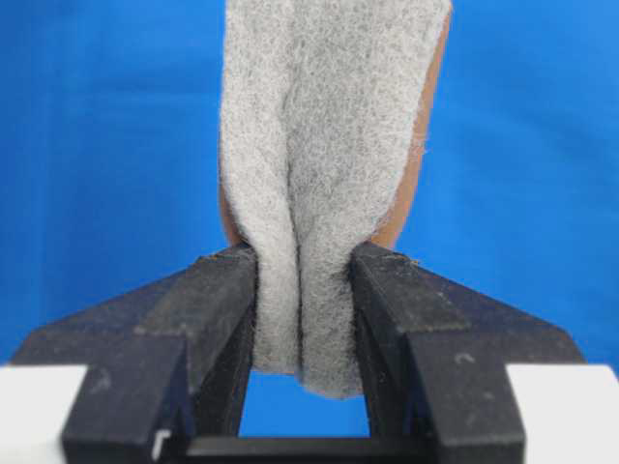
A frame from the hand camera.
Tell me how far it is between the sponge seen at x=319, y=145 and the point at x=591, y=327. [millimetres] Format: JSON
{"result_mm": 182}
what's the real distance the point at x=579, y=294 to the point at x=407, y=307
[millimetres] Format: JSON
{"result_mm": 191}
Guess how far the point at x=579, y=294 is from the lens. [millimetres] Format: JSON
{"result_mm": 264}
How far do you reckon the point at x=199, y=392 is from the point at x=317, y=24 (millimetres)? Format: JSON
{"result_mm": 82}
